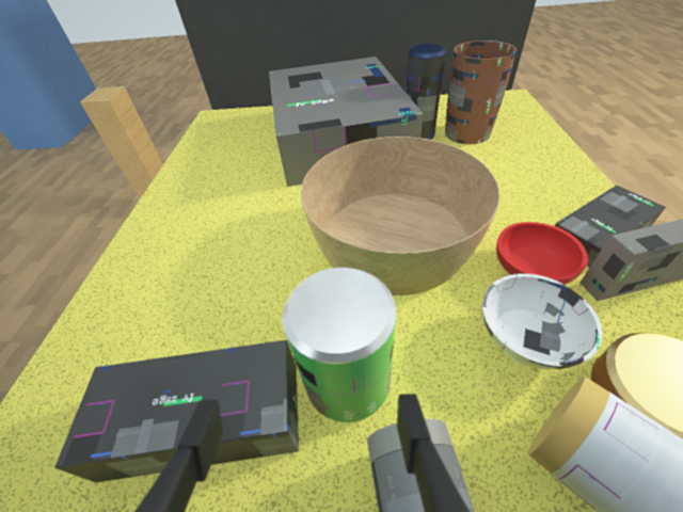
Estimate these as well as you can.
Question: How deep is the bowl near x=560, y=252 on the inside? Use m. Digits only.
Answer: 0.024

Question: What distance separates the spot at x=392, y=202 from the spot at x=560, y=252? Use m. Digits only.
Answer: 0.201

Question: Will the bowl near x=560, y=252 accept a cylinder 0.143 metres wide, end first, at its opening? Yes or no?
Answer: No.

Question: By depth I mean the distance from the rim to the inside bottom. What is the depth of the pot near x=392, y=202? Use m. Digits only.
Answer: 0.075

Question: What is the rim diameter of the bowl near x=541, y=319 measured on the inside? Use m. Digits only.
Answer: 0.084

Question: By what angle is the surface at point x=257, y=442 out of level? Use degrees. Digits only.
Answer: 89

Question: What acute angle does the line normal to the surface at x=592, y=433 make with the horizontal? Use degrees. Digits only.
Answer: 66

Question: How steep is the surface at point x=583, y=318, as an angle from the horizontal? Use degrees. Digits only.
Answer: 72

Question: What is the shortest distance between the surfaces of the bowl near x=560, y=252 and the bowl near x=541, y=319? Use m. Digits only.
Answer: 0.006

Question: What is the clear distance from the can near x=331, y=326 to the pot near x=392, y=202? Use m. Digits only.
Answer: 0.044

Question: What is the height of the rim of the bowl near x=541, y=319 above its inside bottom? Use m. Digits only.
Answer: 0.031

